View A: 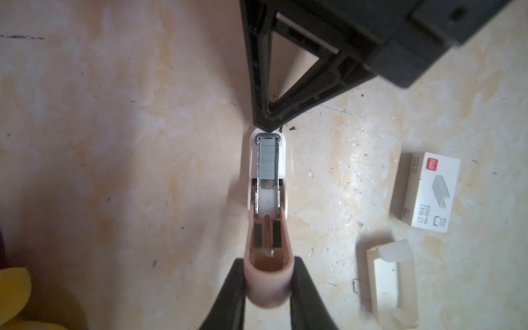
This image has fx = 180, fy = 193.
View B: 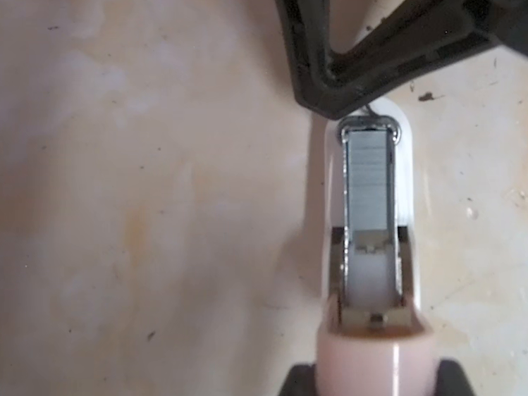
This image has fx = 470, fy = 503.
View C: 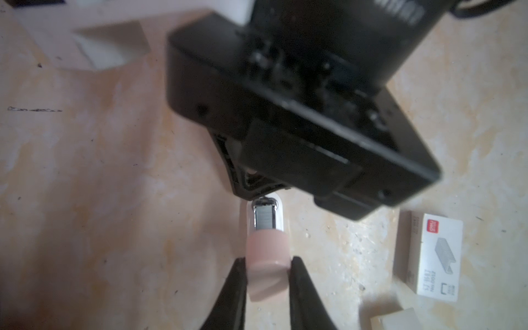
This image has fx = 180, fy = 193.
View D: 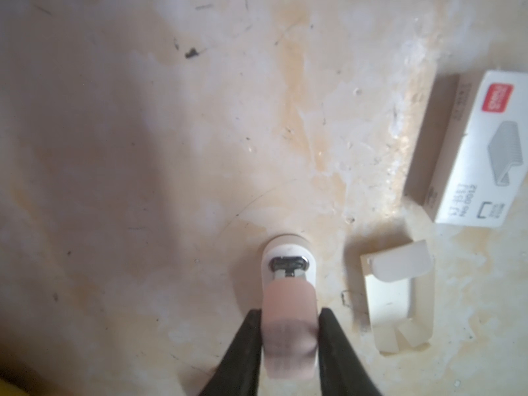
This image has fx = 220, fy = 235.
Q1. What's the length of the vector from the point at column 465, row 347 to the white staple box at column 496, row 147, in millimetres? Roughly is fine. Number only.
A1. 138

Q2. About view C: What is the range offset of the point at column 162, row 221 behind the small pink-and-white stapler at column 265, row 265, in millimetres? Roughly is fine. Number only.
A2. 58

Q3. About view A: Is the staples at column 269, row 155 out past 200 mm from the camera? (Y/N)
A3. N

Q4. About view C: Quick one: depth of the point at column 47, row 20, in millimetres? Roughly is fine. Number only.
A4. 61

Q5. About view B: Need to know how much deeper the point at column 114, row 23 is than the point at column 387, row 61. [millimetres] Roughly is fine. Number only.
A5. 53

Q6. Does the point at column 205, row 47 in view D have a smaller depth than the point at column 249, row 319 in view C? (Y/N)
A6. Y

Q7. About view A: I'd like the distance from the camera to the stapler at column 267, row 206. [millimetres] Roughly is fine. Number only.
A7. 128

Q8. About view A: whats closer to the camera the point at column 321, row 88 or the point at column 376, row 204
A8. point at column 321, row 88

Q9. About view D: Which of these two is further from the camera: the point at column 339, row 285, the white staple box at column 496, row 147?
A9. point at column 339, row 285

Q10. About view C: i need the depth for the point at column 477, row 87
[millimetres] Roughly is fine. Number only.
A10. 160

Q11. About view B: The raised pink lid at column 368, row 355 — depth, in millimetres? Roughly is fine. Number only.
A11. 86

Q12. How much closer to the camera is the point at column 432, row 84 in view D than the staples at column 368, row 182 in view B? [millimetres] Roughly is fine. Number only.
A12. 56

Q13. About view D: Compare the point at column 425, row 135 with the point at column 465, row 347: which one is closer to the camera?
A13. point at column 425, row 135

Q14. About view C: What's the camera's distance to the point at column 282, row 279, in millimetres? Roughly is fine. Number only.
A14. 90

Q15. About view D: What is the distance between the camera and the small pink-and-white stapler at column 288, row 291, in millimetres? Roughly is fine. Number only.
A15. 88

